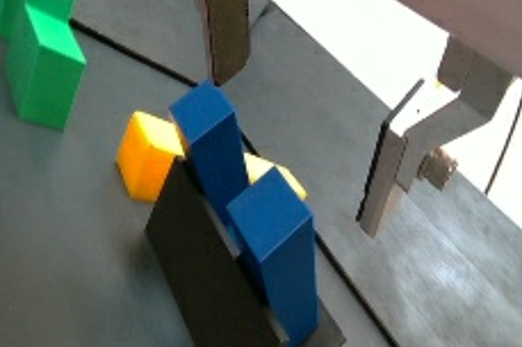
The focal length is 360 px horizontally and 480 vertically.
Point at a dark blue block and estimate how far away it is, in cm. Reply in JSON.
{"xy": [208, 128], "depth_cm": 19.7}
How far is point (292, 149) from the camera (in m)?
0.501
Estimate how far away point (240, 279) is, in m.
0.188
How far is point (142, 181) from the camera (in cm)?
26.2
